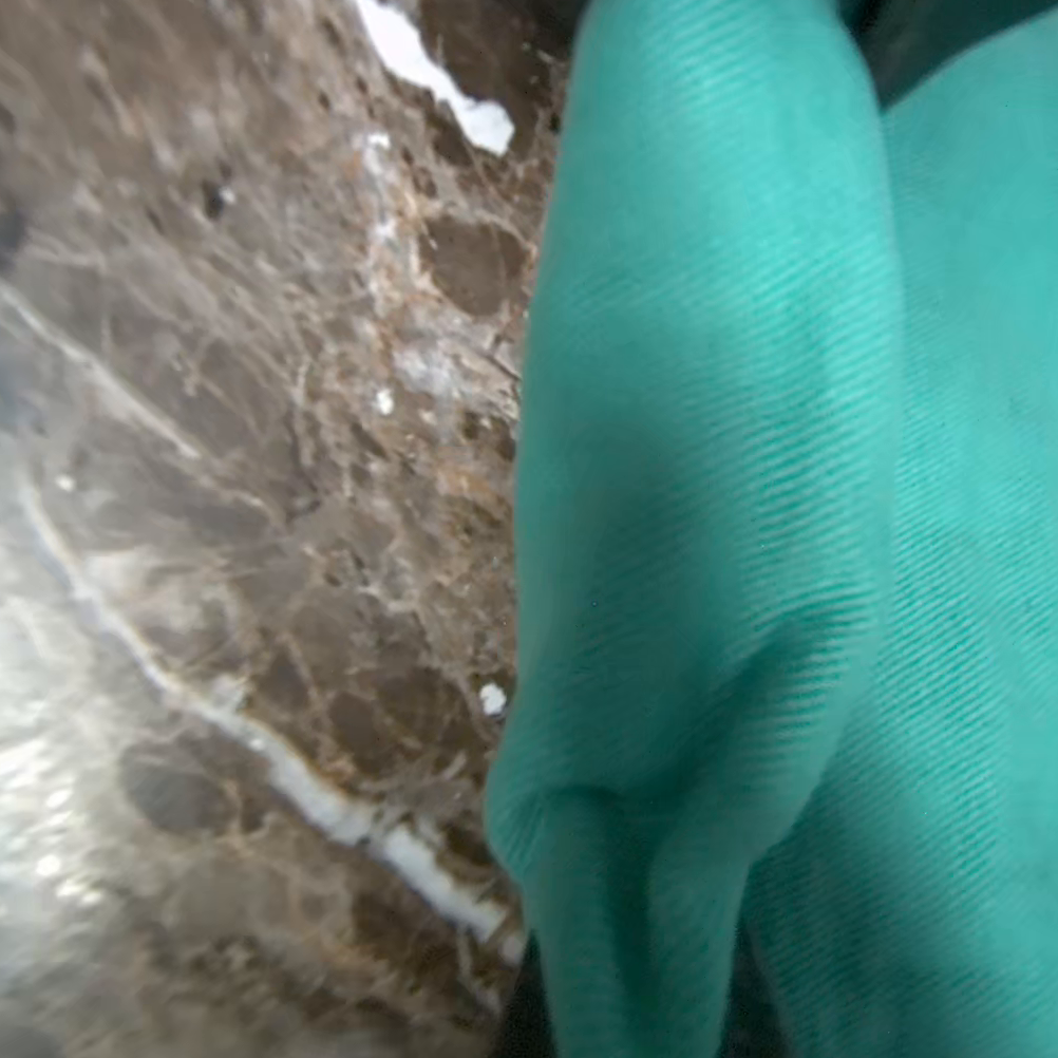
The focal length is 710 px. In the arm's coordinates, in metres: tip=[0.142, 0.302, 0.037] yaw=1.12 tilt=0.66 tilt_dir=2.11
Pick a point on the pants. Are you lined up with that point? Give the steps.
Pants: at (1055, 506)
Spot straight below the gripper: (573, 827)
Error right in the image ≈ 0.084 m
Error up in the image ≈ 0.052 m
Image right, in the arm's axes = (cos(yaw), sin(yaw)) = (cos(1.12), sin(1.12)) = (0.436, 0.900)
Image up, in the arm's axes = (-sin(yaw), cos(yaw)) = (-0.900, 0.436)
Move = error right × image right + error up × image up = 0.084 × (0.436, 0.900) + 0.052 × (-0.900, 0.436) = (-0.010, 0.098) m
Target = tip + move = (0.142, 0.302) + (-0.010, 0.098) = (0.132, 0.400) m
Length of the move = √((-0.010)² + 0.098²) = 0.099 m
Lined up (within 0.02 m)? 0.099 ≥ 0.02, so no
